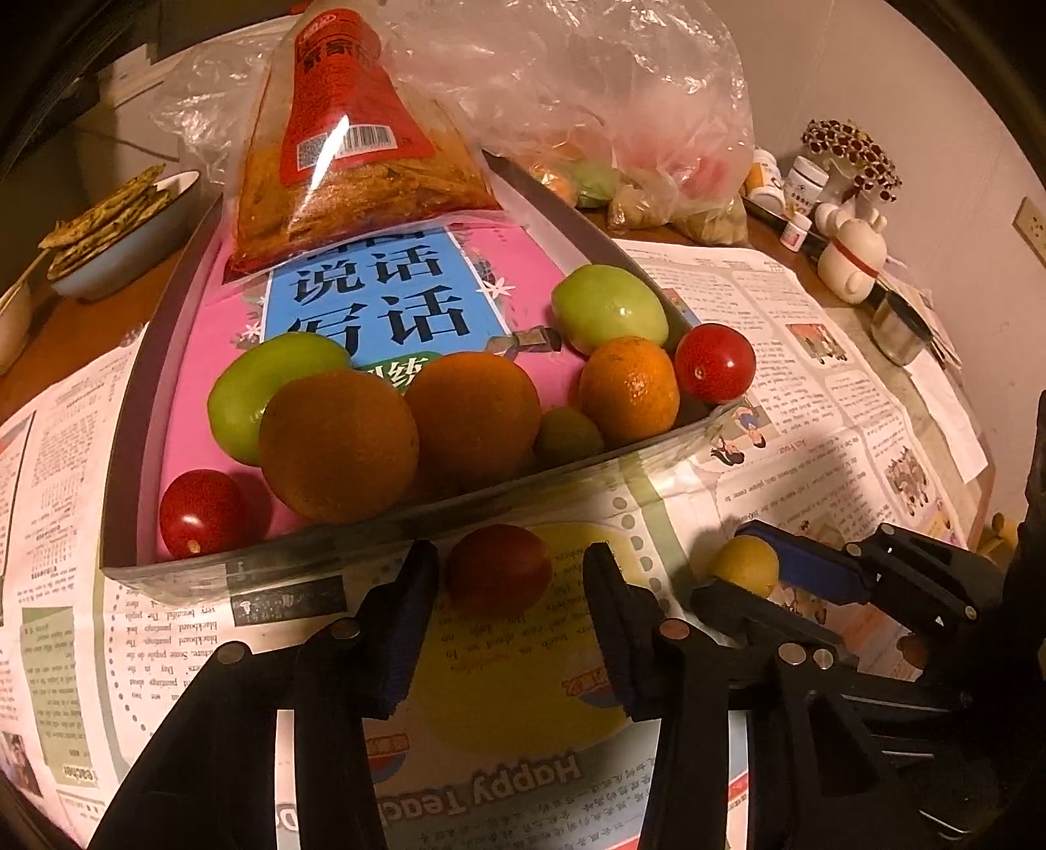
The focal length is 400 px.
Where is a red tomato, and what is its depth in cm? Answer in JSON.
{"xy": [501, 567], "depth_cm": 10.4}
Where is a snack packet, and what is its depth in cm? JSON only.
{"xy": [347, 151], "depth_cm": 17.1}
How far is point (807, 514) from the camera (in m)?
0.15
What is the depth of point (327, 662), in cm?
6.5
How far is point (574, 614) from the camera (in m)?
0.12
